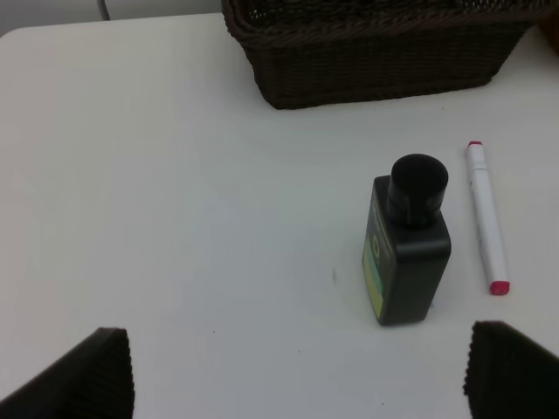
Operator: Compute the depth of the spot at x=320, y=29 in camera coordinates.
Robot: approx. 45.6 cm
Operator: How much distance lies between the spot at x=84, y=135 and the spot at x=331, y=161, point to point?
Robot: approx. 25.4 cm
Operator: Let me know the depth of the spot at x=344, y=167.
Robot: approx. 50.5 cm
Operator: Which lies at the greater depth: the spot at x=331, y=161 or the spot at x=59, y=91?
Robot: the spot at x=59, y=91
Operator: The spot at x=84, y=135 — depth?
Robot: approx. 54.7 cm
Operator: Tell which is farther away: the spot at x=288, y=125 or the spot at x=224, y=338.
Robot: the spot at x=288, y=125
